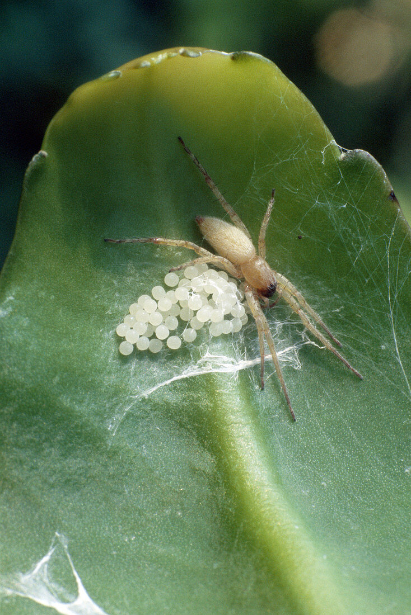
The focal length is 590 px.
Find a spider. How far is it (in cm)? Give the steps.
Position in the image: (250, 271)
Edges: (178, 139), (360, 377)
Size in pixels = √((360 - 178)² + (377 - 139)²) = 300 px
Actual size ≈ 2.2 cm
Depth = focal length · actual size / size in pixels = 590 · 2.2 / 300 = 4.3 cm
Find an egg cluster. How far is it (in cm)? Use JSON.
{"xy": [183, 311], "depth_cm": 4.0}
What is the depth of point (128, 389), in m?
0.037
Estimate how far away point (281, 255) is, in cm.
4.2
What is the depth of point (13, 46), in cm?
4.4
